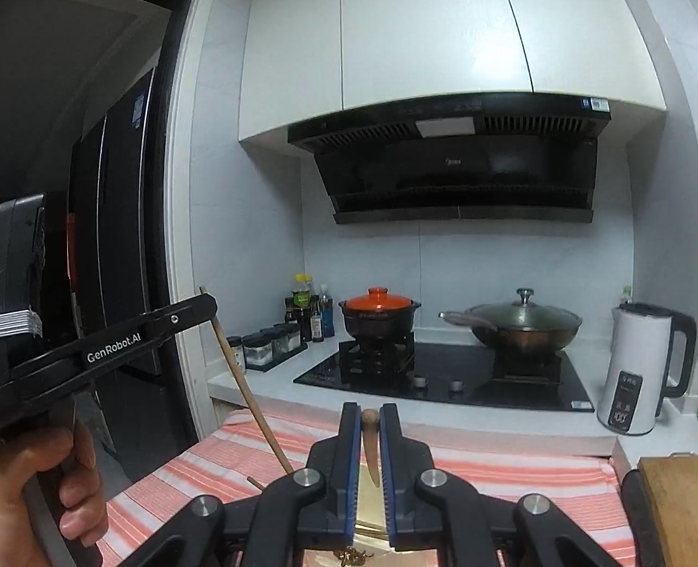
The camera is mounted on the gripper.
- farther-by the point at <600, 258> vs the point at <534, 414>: 311 millimetres
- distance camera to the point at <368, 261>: 1279 millimetres
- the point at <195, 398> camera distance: 843 millimetres
